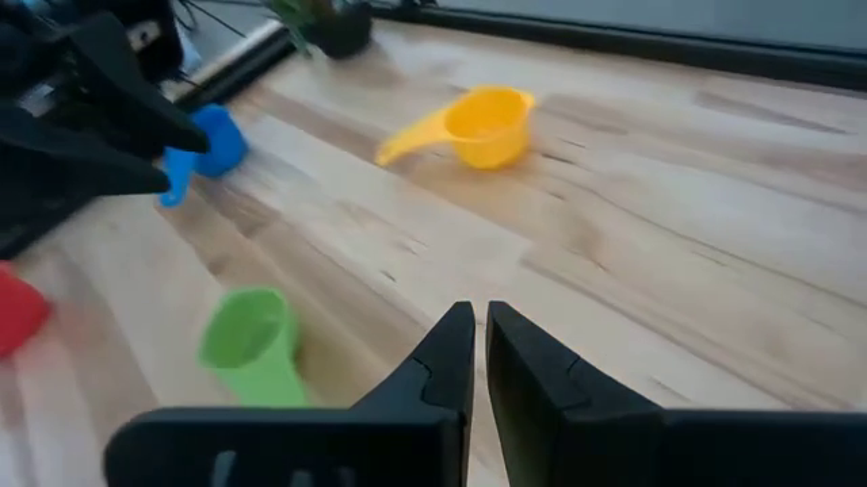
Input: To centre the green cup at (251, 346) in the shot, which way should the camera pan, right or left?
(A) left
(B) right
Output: (A)
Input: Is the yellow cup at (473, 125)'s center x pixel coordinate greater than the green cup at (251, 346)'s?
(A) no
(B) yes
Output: (B)
